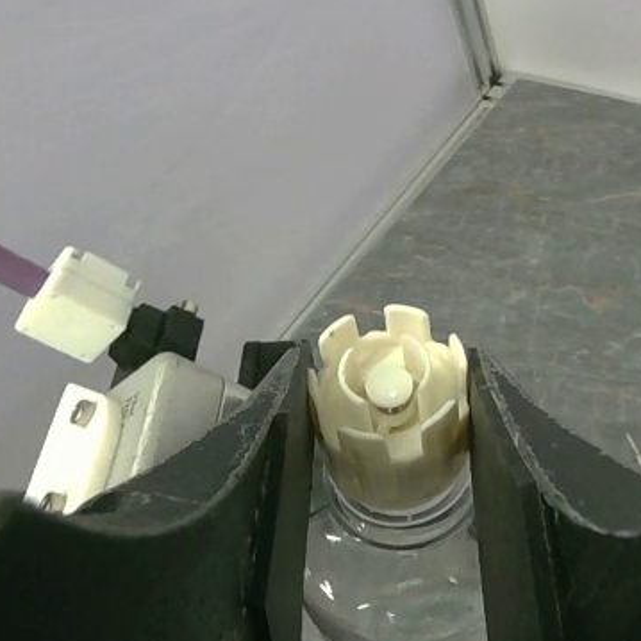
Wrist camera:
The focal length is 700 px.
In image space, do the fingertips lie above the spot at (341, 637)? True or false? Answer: True.
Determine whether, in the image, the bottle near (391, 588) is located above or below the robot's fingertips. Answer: Below.
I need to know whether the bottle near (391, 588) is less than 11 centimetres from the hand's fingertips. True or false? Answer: True.
